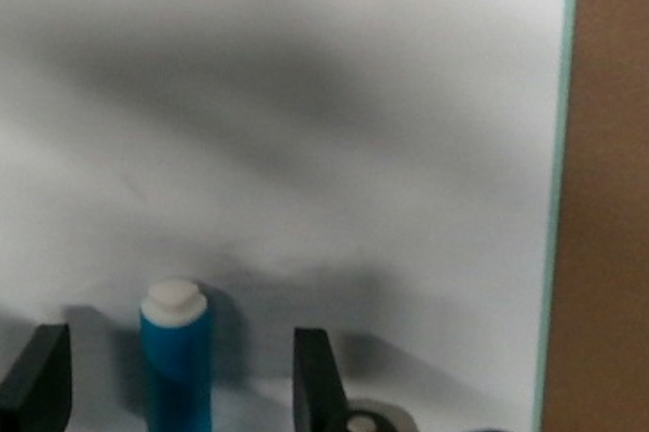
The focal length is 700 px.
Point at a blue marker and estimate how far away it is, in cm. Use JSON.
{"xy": [178, 416], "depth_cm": 16.0}
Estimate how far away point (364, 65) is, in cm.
15.4
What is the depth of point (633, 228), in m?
0.163
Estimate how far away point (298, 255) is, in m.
0.164
